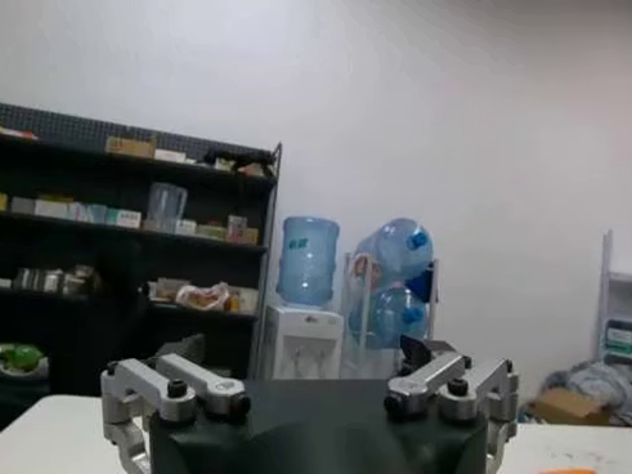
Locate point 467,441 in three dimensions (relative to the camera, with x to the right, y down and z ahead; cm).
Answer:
(5.2, 7.0, 14.7)

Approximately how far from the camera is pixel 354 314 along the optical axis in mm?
2021

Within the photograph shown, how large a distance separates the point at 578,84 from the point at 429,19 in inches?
42.43

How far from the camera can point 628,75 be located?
292.2cm

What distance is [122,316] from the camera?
51.63 inches

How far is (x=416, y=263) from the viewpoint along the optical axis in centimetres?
191.5

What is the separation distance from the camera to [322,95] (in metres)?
2.334

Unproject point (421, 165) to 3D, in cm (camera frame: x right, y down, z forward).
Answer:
(59.7, -40.7, 247.1)

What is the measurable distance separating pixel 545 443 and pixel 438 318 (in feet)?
5.590

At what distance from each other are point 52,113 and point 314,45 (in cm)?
140.2

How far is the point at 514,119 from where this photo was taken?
8.732 feet

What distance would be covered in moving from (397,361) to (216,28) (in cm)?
200.4

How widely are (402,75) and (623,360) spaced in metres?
2.126

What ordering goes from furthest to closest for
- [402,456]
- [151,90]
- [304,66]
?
[304,66] > [151,90] > [402,456]

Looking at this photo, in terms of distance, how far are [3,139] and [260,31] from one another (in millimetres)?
1366

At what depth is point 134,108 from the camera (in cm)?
205.7

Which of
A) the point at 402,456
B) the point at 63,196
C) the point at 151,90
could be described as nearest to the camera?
the point at 402,456

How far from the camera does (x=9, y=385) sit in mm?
1504

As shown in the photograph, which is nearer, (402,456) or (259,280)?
(402,456)

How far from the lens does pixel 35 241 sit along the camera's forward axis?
1.835 metres

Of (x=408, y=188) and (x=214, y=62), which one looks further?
(x=408, y=188)

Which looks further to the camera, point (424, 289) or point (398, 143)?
point (398, 143)

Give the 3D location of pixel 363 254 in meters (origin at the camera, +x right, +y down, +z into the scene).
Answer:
(0.226, 0.085, 2.075)
